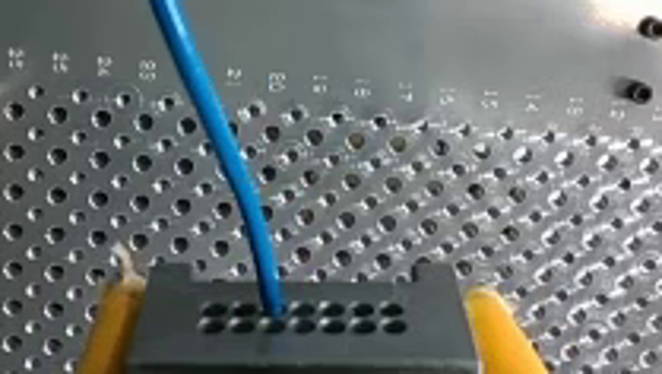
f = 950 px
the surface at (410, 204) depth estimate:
0.46 m
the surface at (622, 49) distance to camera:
0.44 m
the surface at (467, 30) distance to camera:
0.44 m
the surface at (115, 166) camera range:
0.45 m
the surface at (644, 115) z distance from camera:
0.45 m
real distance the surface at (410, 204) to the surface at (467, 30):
0.09 m
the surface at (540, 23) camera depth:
0.44 m
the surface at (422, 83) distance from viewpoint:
0.44 m
